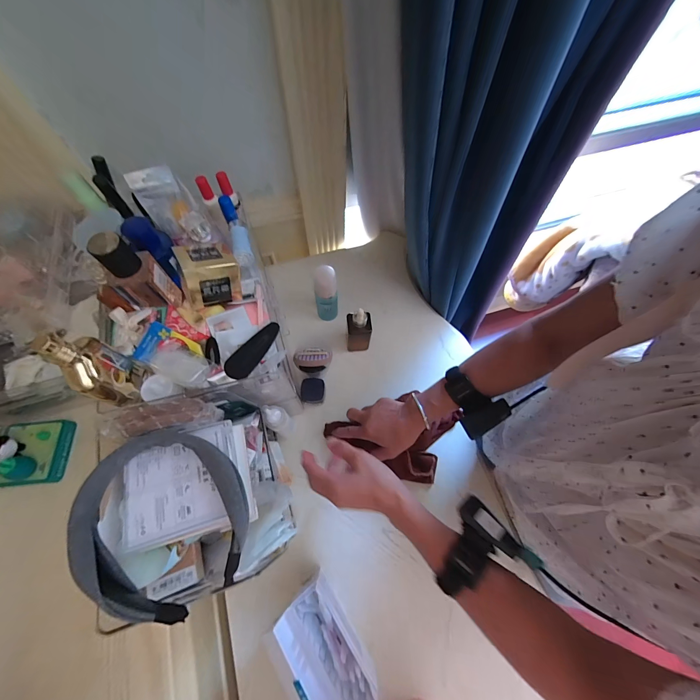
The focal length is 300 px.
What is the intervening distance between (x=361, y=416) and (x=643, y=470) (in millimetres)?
364

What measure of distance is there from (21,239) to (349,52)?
565 mm

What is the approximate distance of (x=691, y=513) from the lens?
17.3 cm

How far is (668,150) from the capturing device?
3.400 ft

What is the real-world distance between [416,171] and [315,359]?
15.46 inches

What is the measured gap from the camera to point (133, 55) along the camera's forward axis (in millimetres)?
442

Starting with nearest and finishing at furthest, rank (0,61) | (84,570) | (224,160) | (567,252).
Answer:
(84,570), (0,61), (224,160), (567,252)

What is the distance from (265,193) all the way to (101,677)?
30.22 inches

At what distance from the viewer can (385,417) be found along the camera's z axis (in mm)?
491

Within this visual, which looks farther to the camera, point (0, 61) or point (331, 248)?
point (331, 248)

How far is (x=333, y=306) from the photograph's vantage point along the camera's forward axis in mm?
599

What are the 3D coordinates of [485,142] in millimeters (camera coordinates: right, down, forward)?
(186, -285, 412)

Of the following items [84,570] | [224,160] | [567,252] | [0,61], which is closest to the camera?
[84,570]

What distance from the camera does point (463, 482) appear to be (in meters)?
0.53

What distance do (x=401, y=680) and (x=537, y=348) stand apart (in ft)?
1.65

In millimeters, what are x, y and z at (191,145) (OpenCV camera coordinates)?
(-291, -375, 551)

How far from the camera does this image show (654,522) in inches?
7.80

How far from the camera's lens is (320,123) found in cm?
51.7

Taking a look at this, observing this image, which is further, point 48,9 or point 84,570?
point 48,9

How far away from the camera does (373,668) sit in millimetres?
428

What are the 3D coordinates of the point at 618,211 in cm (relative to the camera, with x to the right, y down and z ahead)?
(106.7, -55.3, 119.4)

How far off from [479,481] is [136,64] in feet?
2.84
